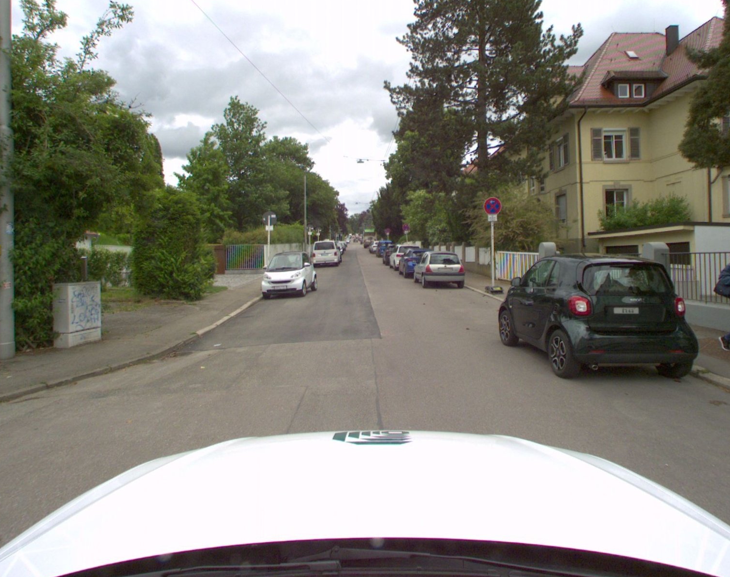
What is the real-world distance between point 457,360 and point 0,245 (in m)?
7.07

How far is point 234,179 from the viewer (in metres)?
38.7

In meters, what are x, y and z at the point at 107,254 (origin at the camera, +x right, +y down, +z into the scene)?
(-8.34, -1.10, 15.10)

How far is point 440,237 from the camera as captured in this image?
35895 mm

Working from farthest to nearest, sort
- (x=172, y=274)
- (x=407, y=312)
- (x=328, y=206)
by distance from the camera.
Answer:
(x=328, y=206)
(x=172, y=274)
(x=407, y=312)

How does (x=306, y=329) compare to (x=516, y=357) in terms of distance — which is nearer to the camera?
(x=516, y=357)

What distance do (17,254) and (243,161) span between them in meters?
35.1

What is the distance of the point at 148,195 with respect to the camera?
9.96 meters

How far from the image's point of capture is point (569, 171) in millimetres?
26029

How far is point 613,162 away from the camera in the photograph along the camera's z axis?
25.0 metres

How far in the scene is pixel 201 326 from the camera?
34.1 ft

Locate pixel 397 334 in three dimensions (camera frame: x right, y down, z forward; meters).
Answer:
(0.59, 0.81, 8.59)

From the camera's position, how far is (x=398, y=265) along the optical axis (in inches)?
1136

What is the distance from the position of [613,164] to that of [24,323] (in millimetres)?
26737

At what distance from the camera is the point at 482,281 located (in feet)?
66.8

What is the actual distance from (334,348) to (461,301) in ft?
23.5

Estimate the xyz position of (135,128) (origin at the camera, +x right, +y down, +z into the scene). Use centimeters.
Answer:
(-392, -270, 780)

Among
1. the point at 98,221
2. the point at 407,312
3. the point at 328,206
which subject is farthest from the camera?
the point at 328,206

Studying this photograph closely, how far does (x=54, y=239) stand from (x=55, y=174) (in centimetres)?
112

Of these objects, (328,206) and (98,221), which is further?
(328,206)

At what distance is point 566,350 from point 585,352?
0.28 m

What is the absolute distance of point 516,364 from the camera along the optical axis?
6.55 metres

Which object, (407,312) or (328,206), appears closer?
(407,312)
